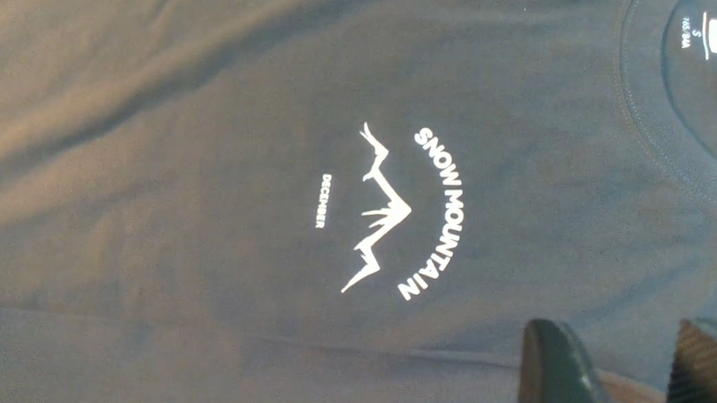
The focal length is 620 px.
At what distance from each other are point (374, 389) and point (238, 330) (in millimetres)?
73

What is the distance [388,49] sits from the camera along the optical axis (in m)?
0.343

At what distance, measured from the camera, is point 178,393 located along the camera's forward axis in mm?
307

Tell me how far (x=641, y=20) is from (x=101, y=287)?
319 millimetres

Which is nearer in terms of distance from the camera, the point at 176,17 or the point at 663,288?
the point at 663,288

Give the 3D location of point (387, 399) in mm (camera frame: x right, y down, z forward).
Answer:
(14, 96, 299)

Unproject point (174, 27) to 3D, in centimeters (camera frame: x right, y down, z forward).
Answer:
(-10.2, -9.7, 35.4)

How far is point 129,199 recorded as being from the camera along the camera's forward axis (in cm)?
33.2

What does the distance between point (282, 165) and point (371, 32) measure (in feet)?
0.296

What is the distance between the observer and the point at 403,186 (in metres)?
0.324

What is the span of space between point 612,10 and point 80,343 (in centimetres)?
32.9

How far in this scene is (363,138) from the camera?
1.089 feet

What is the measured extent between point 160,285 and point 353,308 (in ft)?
0.321

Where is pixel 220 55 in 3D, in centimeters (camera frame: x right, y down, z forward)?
(-7.6, -8.0, 34.8)

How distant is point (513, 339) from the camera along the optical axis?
0.988 ft

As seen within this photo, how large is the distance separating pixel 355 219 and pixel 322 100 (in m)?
0.068

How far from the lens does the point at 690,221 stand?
1.006ft

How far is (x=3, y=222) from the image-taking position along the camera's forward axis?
0.334m

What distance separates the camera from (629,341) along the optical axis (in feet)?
0.972

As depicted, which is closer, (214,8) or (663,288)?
(663,288)
